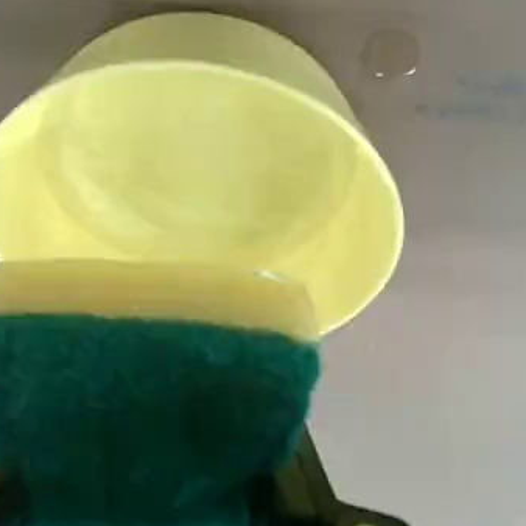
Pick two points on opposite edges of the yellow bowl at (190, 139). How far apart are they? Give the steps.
True size ≈ 9.5 cm
Edges: (10, 115), (399, 201)
Size in the image = √((399 − 10)² + (201 − 115)²) = 398 px
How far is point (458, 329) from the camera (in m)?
0.26
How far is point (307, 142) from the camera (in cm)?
17.8
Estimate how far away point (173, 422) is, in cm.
11.0
